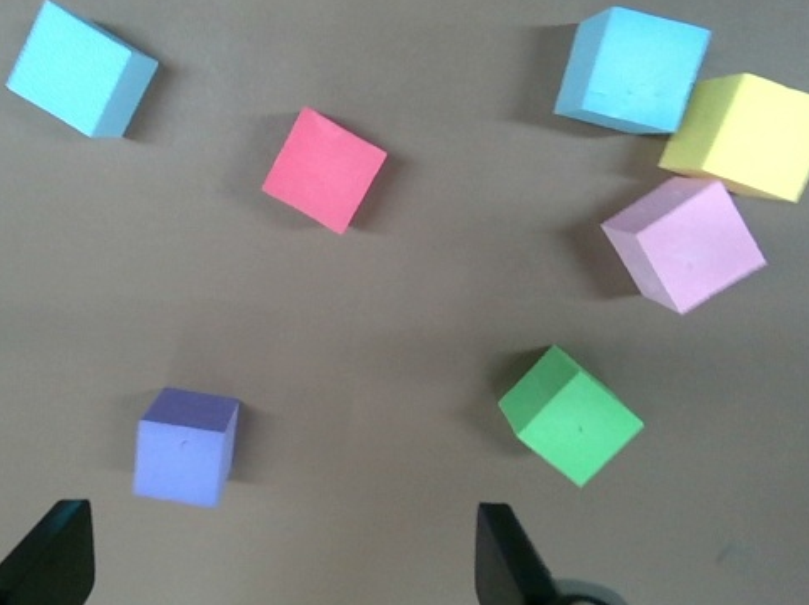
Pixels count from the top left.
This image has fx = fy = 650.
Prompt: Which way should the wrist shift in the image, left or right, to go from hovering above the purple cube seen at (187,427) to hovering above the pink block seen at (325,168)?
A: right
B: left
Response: A: right

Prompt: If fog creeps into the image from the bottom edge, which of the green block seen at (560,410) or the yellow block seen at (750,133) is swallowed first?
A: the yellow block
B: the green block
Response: B: the green block

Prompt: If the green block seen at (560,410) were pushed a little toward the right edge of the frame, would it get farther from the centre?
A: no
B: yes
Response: B: yes

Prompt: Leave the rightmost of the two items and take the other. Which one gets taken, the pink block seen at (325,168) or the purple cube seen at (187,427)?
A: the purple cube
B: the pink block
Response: A: the purple cube

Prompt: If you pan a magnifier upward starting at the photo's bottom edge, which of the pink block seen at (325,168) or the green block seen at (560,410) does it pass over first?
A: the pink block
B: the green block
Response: B: the green block

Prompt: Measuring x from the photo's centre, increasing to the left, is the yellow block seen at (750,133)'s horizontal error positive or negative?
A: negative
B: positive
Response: A: negative

